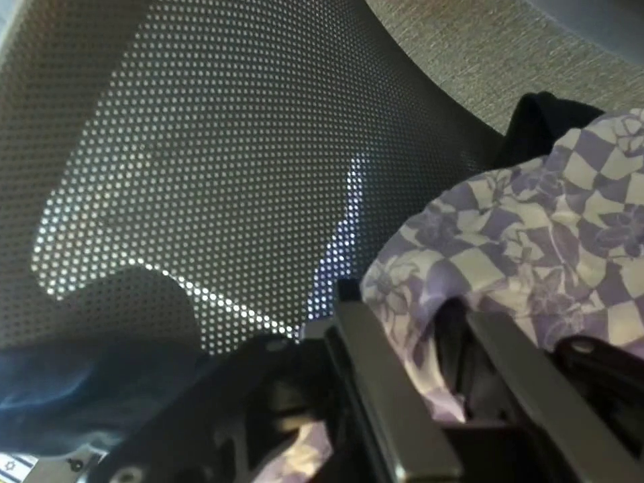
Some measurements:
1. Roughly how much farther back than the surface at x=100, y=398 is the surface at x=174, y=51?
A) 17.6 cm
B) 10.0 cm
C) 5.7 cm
C
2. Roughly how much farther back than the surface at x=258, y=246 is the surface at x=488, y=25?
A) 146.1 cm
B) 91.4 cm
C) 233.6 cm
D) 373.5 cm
B
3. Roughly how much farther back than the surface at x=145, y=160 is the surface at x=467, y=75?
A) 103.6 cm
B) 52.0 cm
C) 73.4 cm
A
